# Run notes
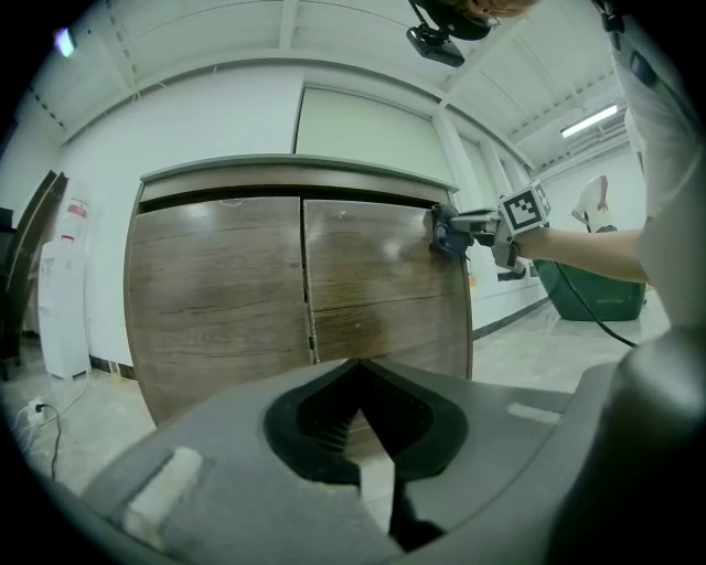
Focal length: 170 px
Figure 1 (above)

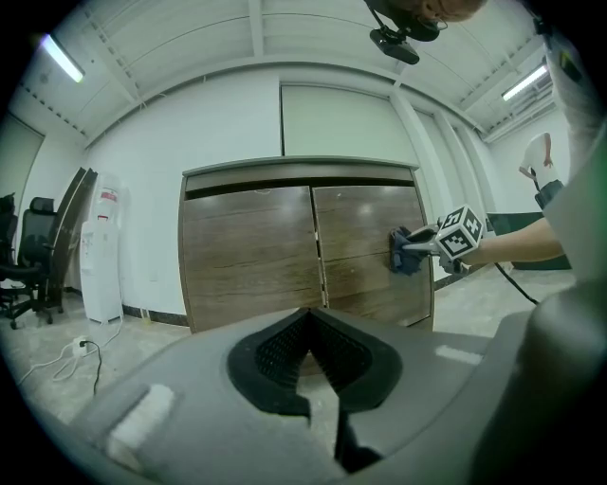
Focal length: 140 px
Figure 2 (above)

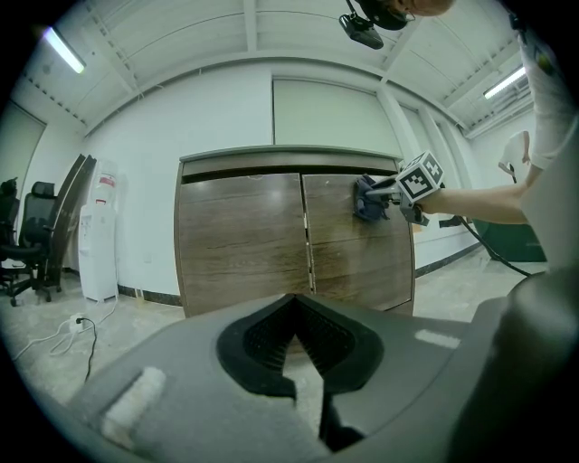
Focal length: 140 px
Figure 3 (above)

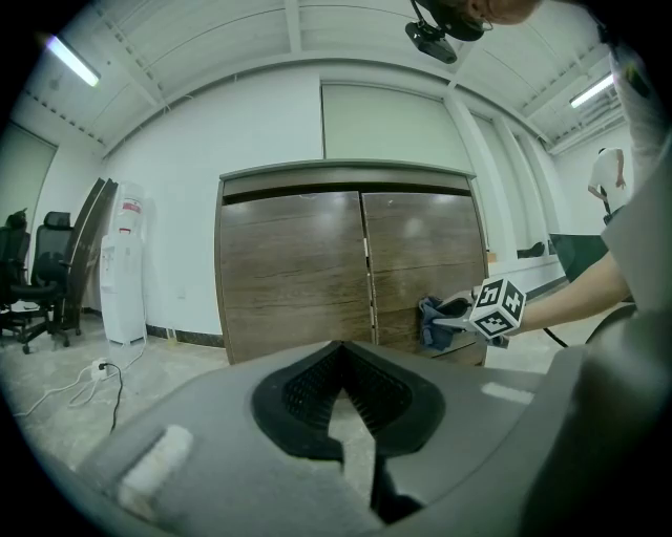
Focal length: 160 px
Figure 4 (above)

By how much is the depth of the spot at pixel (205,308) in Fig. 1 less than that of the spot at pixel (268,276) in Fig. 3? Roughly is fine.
125 mm
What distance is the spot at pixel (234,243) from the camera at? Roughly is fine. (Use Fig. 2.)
336 mm
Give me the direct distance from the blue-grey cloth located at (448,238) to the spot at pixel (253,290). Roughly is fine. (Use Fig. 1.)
390 mm
